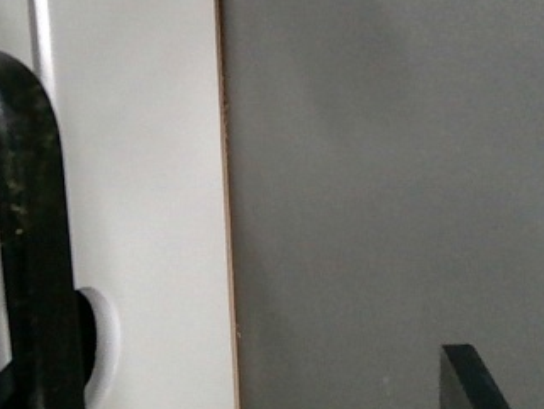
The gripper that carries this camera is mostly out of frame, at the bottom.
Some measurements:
In the gripper's frame, what is the left/right and up/down move toward the handle @ (26, 235)?
A: right: 3.8 cm, down: 4.9 cm
B: left: 3.8 cm, up: 4.9 cm
C: left: 3.8 cm, down: 4.9 cm
D: right: 3.8 cm, up: 4.9 cm
B
